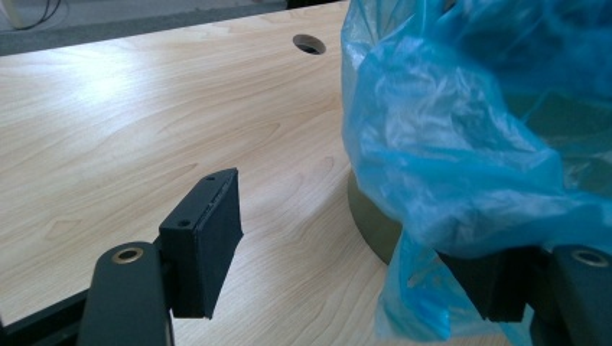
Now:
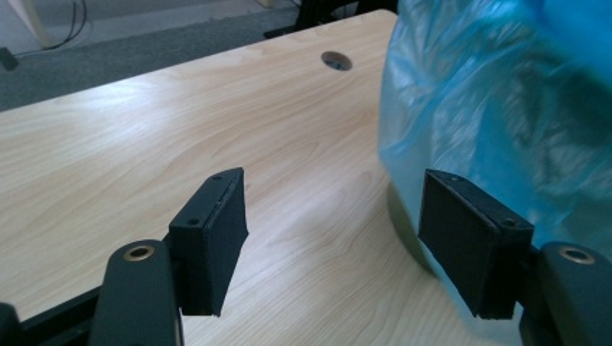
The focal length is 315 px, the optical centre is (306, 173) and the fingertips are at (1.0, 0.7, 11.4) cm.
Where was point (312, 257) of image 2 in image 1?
[259, 243]
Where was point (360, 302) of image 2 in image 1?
[307, 294]
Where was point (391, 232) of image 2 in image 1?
[351, 221]
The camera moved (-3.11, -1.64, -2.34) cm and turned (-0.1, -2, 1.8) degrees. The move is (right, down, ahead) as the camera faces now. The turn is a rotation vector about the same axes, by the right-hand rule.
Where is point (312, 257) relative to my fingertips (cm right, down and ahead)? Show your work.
In image 1: (259, 243)
Lens distortion: small
With the camera's turn undone = (259, 243) rotated by (0.1, 2, -1.8) degrees = (272, 243)
Parallax in x = 272 - 312 = -40 px
Pixels from centre = 272 - 306 = -34 px
Depth = (focal length * move right - pixels from centre * move ahead) / parallax = (315 * (-3.11) - (-34) * (-2.34)) / (-40) = (-979.65 - 79.56) / (-40) = -1059.21 / (-40) = 26.5 cm
Right of the camera = (x - centre x) * depth / focal length = (312 - 306) * 26.5 / 315 = 0.5 cm
Down from the camera = (y - centre y) * depth / focal length = (257 - 173) * 26.5 / 315 = 7.1 cm
From the fingertips = (right, down, depth) - fingertips = (0.5, 7.1, 26.5) - (1.0, 0.7, 11.4) = (-0.5, 6.4, 15.1) cm
Between the fingers? no
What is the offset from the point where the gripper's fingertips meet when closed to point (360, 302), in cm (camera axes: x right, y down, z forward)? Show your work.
In image 1: (307, 294)
Lens distortion: small
With the camera's turn undone = (307, 294) rotated by (0.1, 2, -1.8) degrees = (322, 293)
Parallax in x = 322 - 360 = -38 px
Pixels from centre = 322 - 306 = 16 px
Depth = (focal length * move right - pixels from centre * move ahead) / parallax = (315 * (-3.11) - 16 * (-2.34)) / (-38) = (-979.65 - (-37.44)) / (-38) = -942.21 / (-38) = 24.8 cm
Right of the camera = (x - centre x) * depth / focal length = (360 - 306) * 24.8 / 315 = 4.3 cm
Down from the camera = (y - centre y) * depth / focal length = (302 - 173) * 24.8 / 315 = 10.2 cm
From the fingertips = (right, down, depth) - fingertips = (4.3, 10.2, 24.8) - (1.0, 0.7, 11.4) = (3.3, 9.5, 13.4) cm
Between the fingers? no
